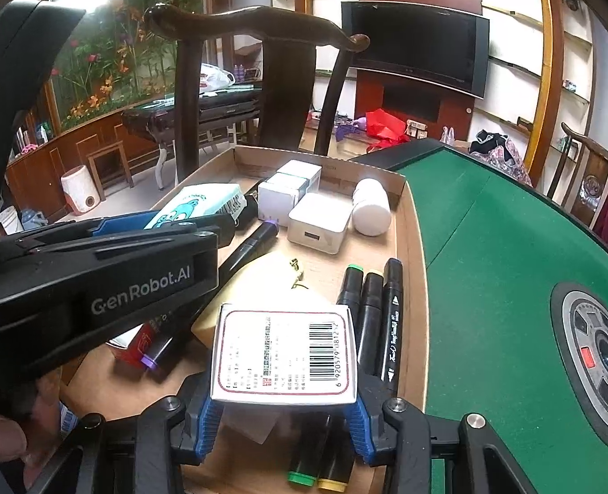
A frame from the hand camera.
- I'd like the distance from the camera to the point at [267, 68]. (Unit: millimetres) No need to be exact.
= 329
- Which one is deeper in the image, the point at [77, 383] or the point at [239, 90]?
= point at [239, 90]
- Does the camera see the point at [434, 490] from a shorter distance than the purple-tipped black pen near [249, 249]? Write 1 for yes and 0 for no. It may not be in the frame, in which case answer "skip".
= 1
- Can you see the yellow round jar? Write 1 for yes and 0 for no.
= 0
- Point to a green felt game table, then give the depth in millimetres. It may not be in the frame, in which case answer "skip".
= [486, 262], 244 mm
- How far does the camera sit from the pale yellow pouch near [258, 285]? (Unit: millimetres) No need to be exact. It may not be in the frame, in which case answer "skip".
= 152
